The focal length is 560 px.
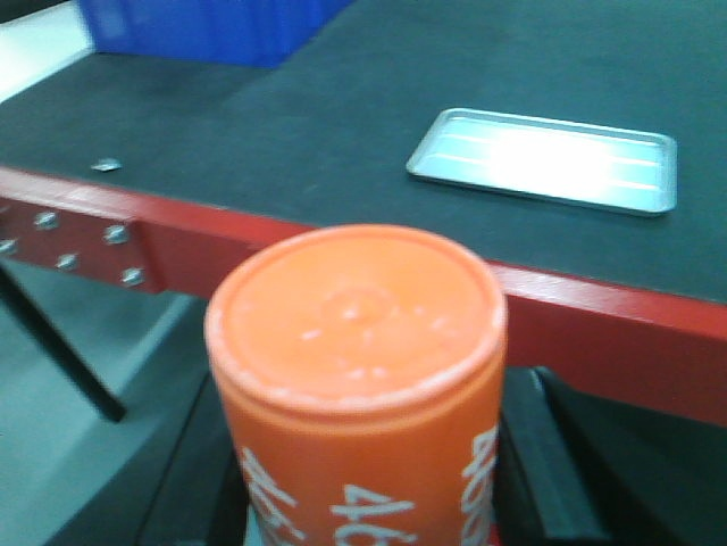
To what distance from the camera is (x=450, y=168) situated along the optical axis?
1.770 feet

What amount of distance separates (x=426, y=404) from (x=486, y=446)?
1.8 cm

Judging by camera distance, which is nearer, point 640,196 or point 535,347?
point 535,347

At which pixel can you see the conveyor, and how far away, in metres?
(285,126), 0.639 metres

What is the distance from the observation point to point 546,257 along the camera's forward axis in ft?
1.440

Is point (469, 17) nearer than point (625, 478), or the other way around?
point (625, 478)

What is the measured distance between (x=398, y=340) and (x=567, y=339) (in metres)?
0.369

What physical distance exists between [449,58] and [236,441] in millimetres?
733

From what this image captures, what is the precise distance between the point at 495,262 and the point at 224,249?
9.51 inches

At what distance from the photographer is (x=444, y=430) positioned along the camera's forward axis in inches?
2.87

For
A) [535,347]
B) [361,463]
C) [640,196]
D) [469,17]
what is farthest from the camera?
[469,17]

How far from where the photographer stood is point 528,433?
0.288 ft

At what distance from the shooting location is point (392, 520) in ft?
0.255

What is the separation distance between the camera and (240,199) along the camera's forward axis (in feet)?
1.773

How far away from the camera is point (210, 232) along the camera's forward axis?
509 millimetres

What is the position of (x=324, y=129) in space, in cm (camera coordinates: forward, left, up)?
(62.7, 4.3, 13.9)

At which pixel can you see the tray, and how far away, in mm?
(545, 159), 542 mm

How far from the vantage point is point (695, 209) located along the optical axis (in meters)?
0.474

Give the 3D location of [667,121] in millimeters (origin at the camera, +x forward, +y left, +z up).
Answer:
(584, -313, 136)

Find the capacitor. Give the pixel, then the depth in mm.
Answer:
(358, 342), 78 mm
